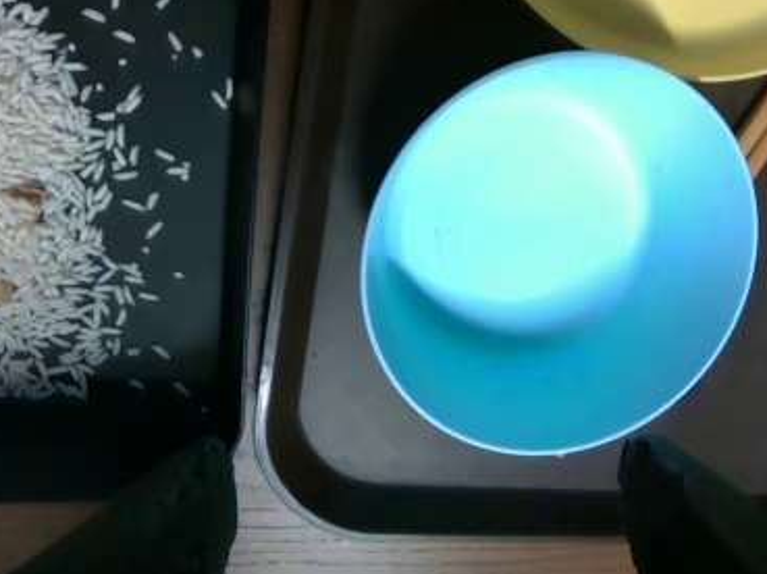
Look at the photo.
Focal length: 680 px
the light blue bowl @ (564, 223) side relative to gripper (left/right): right
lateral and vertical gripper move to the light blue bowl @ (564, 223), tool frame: right 5.0 centimetres, down 2.9 centimetres
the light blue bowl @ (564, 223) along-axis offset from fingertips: 14.4 centimetres
